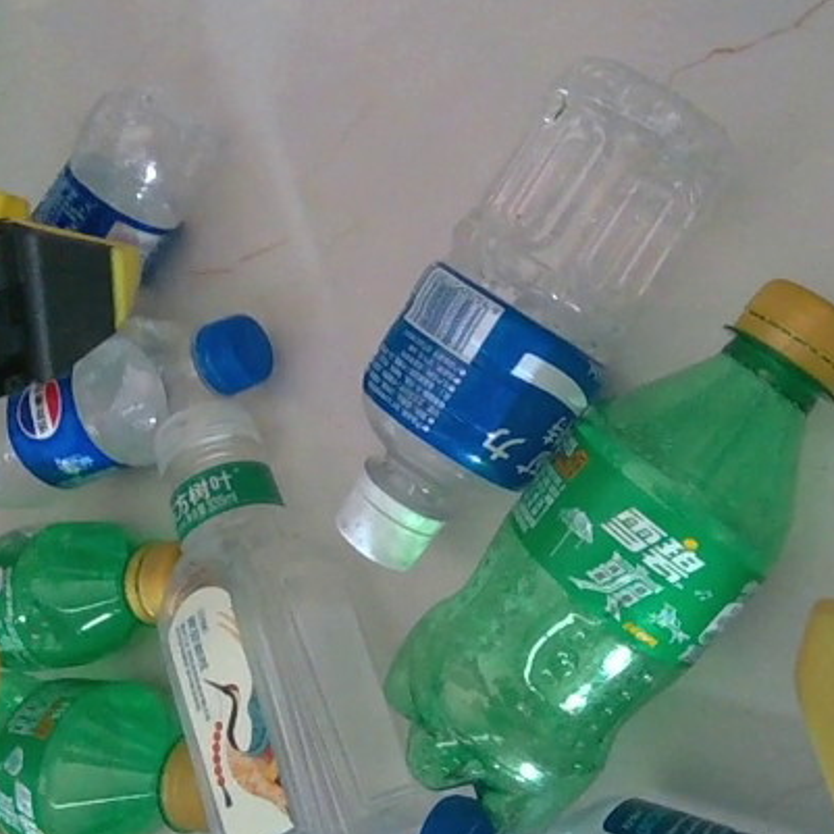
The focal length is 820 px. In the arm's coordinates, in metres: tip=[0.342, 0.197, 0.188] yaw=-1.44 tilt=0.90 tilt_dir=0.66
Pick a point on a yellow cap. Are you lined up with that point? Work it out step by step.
Yellow cap: at (805, 333)
Going straight down, the gripper lands at: (666, 610)
Error right in the image ~ 0.037 m
Error up in the image ~ 0.064 m
Image right, in the arm's axes = (cos(yaw), sin(yaw)) = (cos(-1.44), sin(-1.44)) = (0.130, -0.991)
Image up, in the arm's axes = (-sin(yaw), cos(yaw)) = (0.991, 0.130)
Move = error right * image right + error up * image up = 0.037 * (0.130, -0.991) + 0.064 * (0.991, 0.130) = (0.068, -0.028) m
Goal = tip + move = (0.342, 0.197) + (0.068, -0.028) = (0.410, 0.169) m
Distance to move = sqrt(0.068**2 + (-0.028)**2) = 0.074 m
Lined up (within 0.02 m)? 0.074 >= 0.02, so no
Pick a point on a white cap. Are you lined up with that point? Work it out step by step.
White cap: at (389, 520)
Going straight down, the gripper lands at: (666, 610)
Error right in the image ~ -0.083 m
Error up in the image ~ 0.024 m
Image right, in the arm's axes = (cos(yaw), sin(yaw)) = (cos(-1.44), sin(-1.44)) = (0.130, -0.991)
Image up, in the arm's axes = (-sin(yaw), cos(yaw)) = (0.991, 0.130)
Move = error right * image right + error up * image up = -0.083 * (0.130, -0.991) + 0.024 * (0.991, 0.130) = (0.013, 0.085) m
Goal = tip + move = (0.342, 0.197) + (0.013, 0.085) = (0.355, 0.282) m
Distance to move = sqrt(0.013**2 + 0.085**2) = 0.086 m
Lined up (within 0.02 m)? 0.086 >= 0.02, so no
